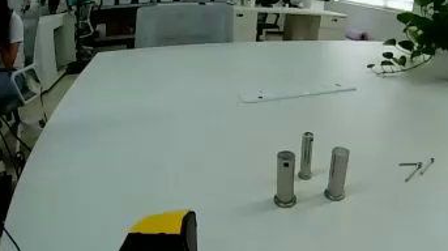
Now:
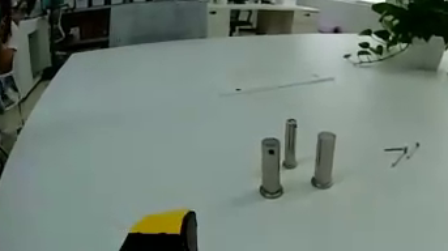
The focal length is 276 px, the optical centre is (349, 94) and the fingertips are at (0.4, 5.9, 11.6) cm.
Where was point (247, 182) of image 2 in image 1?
[261, 191]
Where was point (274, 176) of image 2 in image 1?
[287, 187]
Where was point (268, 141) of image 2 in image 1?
[283, 155]
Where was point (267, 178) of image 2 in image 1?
[281, 188]
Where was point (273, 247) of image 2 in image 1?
out of view
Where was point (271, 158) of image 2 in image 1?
[285, 170]
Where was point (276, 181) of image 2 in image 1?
[289, 191]
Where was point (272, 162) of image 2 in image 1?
[286, 174]
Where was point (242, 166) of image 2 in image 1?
[256, 175]
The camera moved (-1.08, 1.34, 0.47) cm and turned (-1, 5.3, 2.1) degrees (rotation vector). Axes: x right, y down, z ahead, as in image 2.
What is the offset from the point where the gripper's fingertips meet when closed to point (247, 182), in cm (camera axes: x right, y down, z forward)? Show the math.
Same point in image 1: (261, 191)
Lens distortion: too large to triangulate
Depth by eye ≈ 28.9 cm
Right of the camera ≈ -11.6 cm
Down from the camera ≈ 10.1 cm
From the fingertips = (right, down, depth) - fingertips = (-11.6, 10.1, 28.9) - (0.4, 5.9, 11.6) = (-12.0, 4.2, 17.3) cm
Is that point where the fingertips would close? no
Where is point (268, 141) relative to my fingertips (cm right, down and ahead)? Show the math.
Same point in image 1: (283, 155)
Lens distortion: small
Corrected for the turn = (283, 155) rotated by (1, -5.3, -2.1) degrees = (258, 154)
Disparity in y = 154 - 141 = 13 px
Pixels from centre = 154 - 94 = 60 px
Depth = (focal length × move down - pixels from centre × move ahead) / disparity = (276 × 1.34 - 60 × 0.47) / 13 = (369.84 - 28.2) / 13 = 341.64 / 13 = 26.3 cm
Right of the camera ≈ -8.0 cm
Down from the camera ≈ 4.7 cm
From the fingertips = (right, down, depth) - fingertips = (-8.0, 4.7, 26.3) - (0.4, 5.9, 11.6) = (-8.4, -1.2, 14.7) cm
Is that point where the fingertips would close? no
